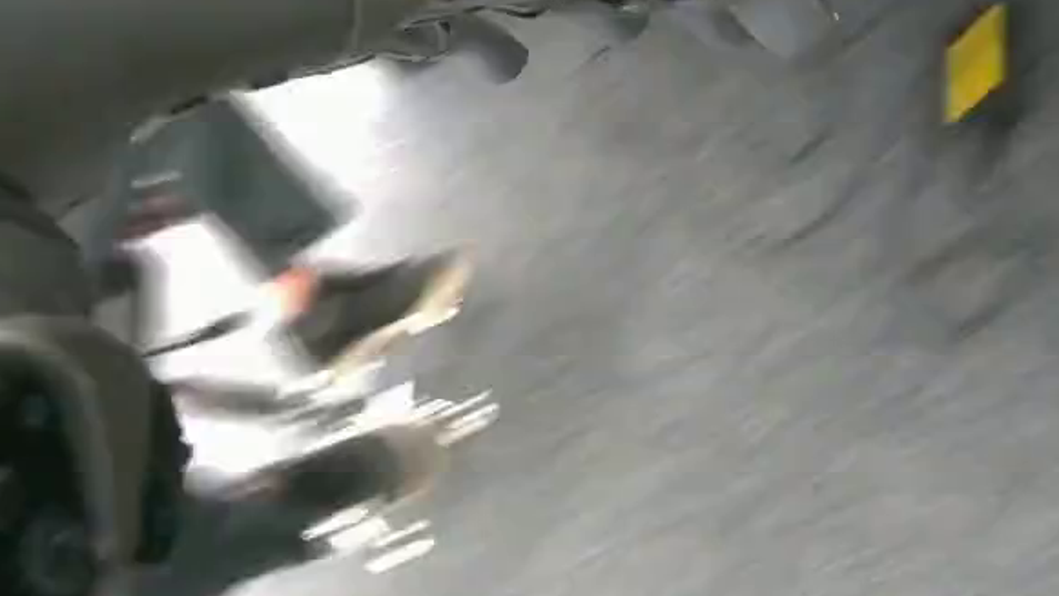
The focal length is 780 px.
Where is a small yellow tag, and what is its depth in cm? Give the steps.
Position in the image: (974, 55)
Opposite edges: (946, 63), (1007, 63)
Span in pixels = 1007 - 946 = 61 px
Real span ≈ 5.2 cm
Distance from the camera = focal length × real span / span in pixels = 780 × 5.2 / 61 = 66.5 cm
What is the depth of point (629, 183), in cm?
100.5
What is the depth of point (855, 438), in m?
0.674
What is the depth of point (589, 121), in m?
1.116
